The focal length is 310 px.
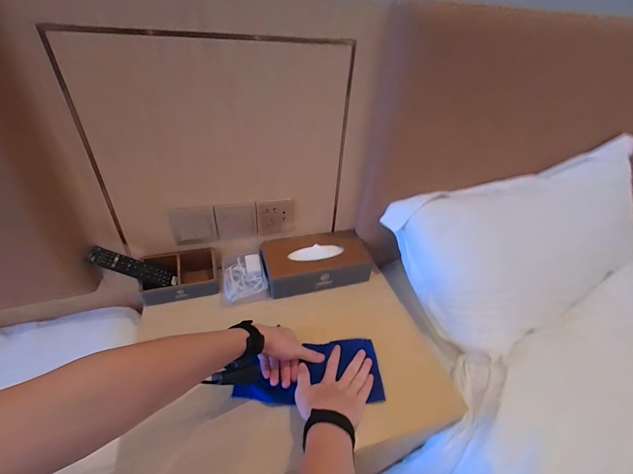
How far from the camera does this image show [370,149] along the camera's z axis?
2.198 feet

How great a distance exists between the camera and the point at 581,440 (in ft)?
1.690

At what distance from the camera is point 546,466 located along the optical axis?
0.486 metres

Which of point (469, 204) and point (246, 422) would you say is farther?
point (469, 204)

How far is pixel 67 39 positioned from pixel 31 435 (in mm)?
501

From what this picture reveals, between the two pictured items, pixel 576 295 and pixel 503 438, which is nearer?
pixel 503 438

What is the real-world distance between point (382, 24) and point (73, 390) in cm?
65.6

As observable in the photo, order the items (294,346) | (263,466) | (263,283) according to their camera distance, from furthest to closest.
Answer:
(263,283) → (294,346) → (263,466)

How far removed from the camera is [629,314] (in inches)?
29.46

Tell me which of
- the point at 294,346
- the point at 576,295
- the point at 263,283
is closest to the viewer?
the point at 294,346

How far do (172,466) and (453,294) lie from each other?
0.590m

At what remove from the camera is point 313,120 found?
2.046 feet

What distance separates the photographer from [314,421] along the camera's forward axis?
0.380 m

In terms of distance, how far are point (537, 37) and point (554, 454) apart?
712 millimetres

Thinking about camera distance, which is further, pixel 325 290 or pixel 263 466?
pixel 325 290

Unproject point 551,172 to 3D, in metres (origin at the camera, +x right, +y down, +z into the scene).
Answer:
(0.603, -0.166, 0.784)

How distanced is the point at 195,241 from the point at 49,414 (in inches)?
17.68

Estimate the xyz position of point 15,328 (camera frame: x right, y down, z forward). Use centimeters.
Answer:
(-64.4, 19.5, 65.4)

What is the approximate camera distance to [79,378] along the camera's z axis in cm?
26.9

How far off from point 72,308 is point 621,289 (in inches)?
52.81

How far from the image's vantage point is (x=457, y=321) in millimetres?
655

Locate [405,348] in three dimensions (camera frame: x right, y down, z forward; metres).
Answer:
(0.168, 0.211, 0.578)

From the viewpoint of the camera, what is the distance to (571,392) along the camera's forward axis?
578 millimetres
